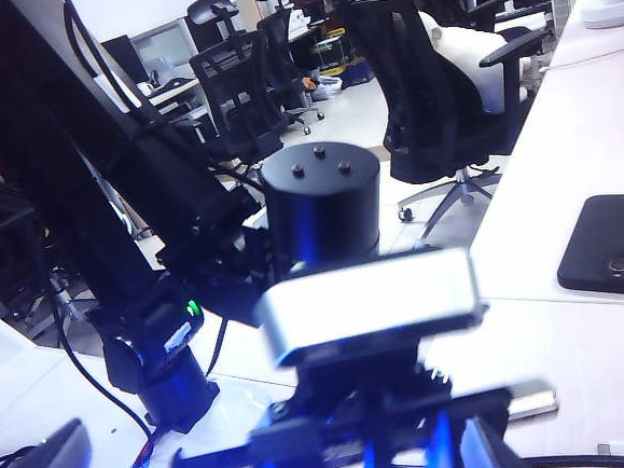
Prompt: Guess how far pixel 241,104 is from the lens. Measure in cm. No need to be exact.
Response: 291cm

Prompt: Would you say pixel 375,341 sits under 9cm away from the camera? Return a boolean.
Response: False

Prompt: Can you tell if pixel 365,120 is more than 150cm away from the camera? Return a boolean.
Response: True

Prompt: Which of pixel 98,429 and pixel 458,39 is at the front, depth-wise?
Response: Pixel 98,429

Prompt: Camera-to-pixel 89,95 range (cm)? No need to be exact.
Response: 31cm

